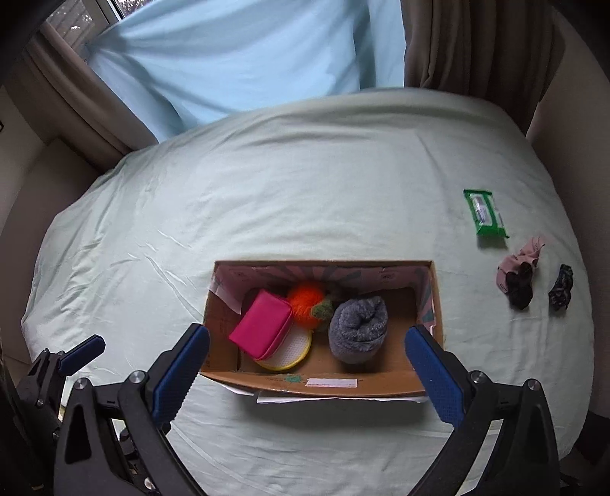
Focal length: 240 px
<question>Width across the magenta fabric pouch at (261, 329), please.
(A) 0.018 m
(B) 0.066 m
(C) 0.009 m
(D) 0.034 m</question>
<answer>B</answer>
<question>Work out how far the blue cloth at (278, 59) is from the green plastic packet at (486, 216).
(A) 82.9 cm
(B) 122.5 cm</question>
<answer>A</answer>
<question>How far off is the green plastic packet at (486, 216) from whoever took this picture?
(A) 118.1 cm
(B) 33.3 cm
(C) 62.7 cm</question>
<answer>B</answer>
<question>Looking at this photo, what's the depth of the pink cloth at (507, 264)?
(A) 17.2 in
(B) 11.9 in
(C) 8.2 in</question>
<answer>B</answer>
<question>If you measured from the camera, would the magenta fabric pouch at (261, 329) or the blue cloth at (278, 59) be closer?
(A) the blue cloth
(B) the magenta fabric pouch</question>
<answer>B</answer>
